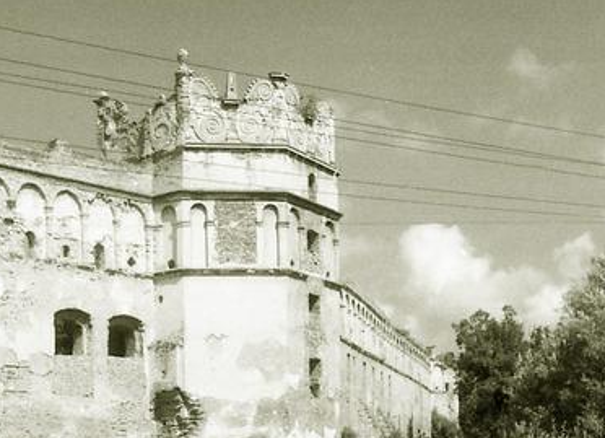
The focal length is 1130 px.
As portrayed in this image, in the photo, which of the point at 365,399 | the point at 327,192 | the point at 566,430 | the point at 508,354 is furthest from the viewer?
the point at 508,354

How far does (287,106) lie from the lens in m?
28.5

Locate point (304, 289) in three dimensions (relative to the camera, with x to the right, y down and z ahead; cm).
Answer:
(5, 170, 2753)

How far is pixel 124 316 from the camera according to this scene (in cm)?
2653

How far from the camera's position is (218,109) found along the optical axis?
91.1 feet

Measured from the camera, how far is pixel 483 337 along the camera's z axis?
63859 mm

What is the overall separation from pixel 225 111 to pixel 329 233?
419 cm

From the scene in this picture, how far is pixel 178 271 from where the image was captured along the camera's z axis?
87.9ft

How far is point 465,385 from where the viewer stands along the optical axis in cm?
6492

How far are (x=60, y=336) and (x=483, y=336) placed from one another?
4004 cm

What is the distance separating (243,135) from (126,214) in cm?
343

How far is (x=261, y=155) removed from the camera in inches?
1085

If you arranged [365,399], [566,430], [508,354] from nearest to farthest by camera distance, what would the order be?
[566,430], [365,399], [508,354]

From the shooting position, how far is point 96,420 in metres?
25.3

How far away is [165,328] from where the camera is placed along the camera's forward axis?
87.8ft

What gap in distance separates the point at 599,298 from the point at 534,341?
2892mm

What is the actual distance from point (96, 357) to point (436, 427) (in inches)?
1412

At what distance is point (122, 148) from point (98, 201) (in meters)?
2.52

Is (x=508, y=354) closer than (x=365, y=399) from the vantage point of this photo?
No

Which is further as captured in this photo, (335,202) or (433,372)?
(433,372)

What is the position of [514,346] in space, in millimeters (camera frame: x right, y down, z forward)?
(11681, 7010, 62992)

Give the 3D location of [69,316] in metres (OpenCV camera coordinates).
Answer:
(-5.38, 2.25, 25.83)

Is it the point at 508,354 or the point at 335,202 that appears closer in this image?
the point at 335,202
